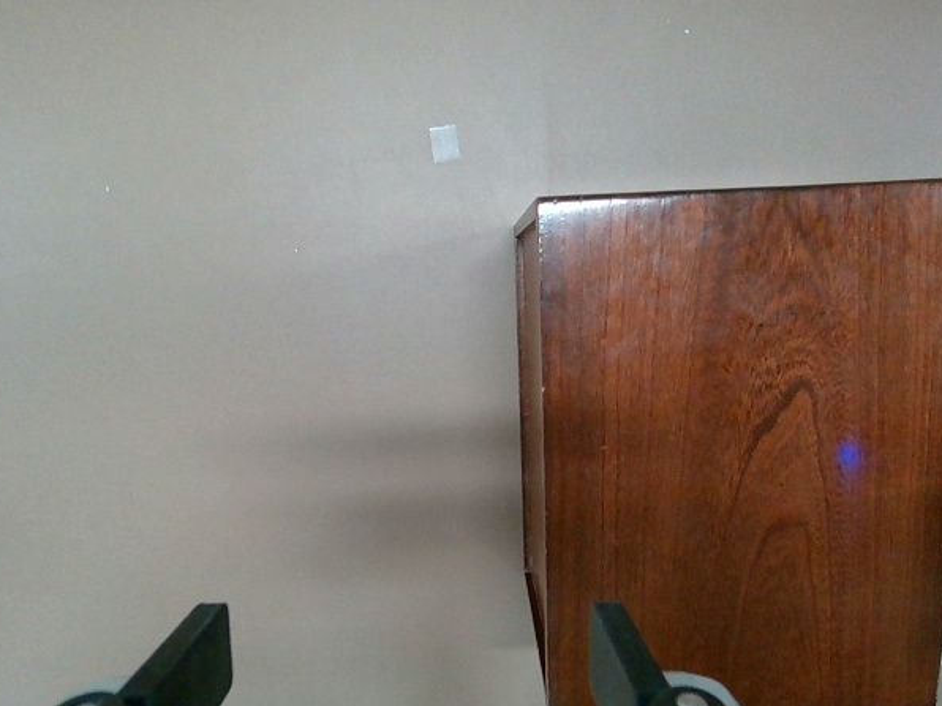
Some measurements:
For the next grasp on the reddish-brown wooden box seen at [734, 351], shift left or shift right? right
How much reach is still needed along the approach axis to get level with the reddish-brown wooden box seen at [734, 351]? roughly 20.6 cm
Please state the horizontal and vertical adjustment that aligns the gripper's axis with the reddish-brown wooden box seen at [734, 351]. right 18.0 cm and up 6.5 cm
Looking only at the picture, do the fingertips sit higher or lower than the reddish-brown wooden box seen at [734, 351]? lower
